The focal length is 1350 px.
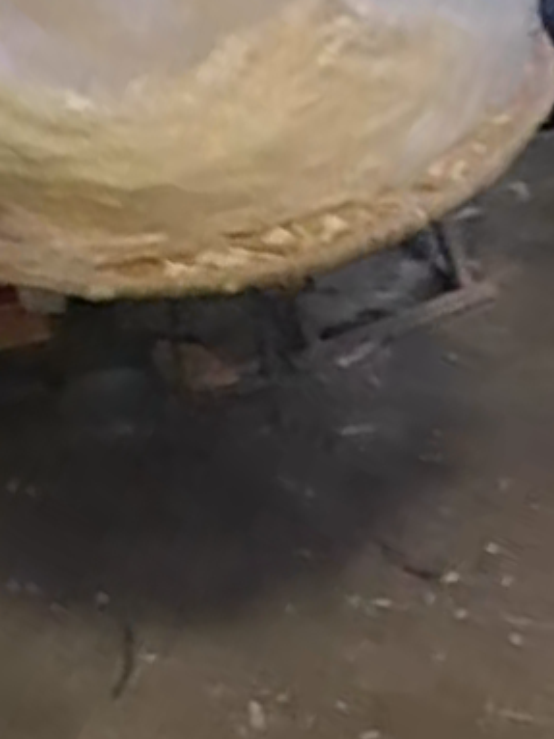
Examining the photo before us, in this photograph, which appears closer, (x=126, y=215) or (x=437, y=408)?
(x=126, y=215)

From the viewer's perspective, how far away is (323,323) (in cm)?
199.2

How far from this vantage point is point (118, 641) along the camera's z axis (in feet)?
4.861

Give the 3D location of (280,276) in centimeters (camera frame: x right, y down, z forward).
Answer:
(0.2, -6.8, 101.5)

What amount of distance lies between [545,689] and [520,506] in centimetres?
31.4

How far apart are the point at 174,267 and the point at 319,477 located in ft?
2.437

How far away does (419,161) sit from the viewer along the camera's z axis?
1075 mm

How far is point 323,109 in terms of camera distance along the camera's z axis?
40.97 inches

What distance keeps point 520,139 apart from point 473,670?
0.563 meters

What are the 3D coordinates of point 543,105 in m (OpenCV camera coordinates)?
(0.228, -0.225, 1.216)

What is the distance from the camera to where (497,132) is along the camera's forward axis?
1.138 m

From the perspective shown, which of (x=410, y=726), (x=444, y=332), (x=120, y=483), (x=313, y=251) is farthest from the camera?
(x=444, y=332)

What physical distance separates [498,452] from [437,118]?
0.758 m

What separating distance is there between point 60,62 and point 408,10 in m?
0.270

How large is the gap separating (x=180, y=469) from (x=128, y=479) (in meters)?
0.100

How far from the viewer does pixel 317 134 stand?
1.041m

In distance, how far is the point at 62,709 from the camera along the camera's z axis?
1.422 meters

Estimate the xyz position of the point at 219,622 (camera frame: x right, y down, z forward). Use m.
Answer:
(-0.065, 0.287, 1.515)

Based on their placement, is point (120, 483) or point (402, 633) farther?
point (120, 483)

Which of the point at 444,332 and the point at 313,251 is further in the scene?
the point at 444,332

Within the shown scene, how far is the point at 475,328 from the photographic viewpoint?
201.1 cm

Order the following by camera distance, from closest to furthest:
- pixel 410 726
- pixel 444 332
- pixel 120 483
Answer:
pixel 410 726
pixel 120 483
pixel 444 332

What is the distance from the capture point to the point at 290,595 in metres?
1.522
